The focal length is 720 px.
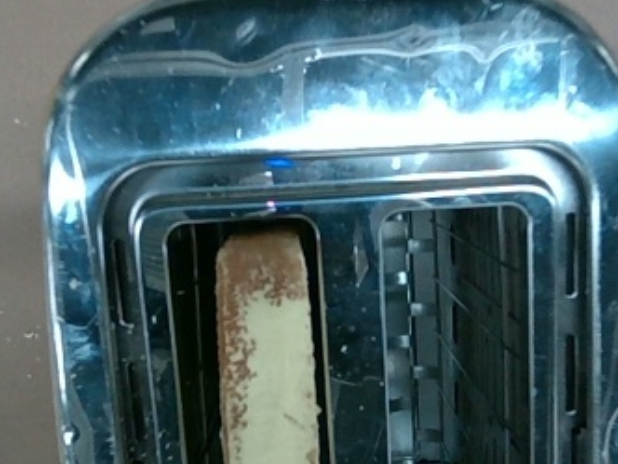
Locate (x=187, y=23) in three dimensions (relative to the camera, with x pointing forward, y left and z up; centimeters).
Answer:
(16.8, 2.8, 4.8)

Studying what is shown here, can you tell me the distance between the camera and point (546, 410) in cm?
19.1

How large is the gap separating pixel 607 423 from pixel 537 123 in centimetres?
8.1

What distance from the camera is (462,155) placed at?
17.1 cm

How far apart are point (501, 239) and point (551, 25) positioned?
6.4cm

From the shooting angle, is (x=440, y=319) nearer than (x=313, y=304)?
No

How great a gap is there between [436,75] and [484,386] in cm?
11.5

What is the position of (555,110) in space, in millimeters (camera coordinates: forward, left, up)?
(170, -59, 29)

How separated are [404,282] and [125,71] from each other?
0.139 m

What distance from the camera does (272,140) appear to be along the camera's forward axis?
168mm

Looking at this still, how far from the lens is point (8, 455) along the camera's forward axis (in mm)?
368

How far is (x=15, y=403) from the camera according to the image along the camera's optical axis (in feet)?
1.196

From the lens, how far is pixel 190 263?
182mm

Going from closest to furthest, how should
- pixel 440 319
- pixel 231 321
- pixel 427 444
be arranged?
1. pixel 231 321
2. pixel 440 319
3. pixel 427 444

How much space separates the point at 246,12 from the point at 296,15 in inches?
0.46

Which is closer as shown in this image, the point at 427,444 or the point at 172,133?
the point at 172,133

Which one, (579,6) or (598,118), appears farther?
(579,6)

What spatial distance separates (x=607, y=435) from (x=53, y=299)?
0.145 metres

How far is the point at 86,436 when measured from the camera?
0.178 metres

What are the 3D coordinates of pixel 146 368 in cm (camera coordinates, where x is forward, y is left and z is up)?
(17.6, 3.9, -3.3)

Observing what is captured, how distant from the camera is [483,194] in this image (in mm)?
174

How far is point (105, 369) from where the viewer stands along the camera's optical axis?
0.176m

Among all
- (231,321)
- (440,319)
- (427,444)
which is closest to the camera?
(231,321)
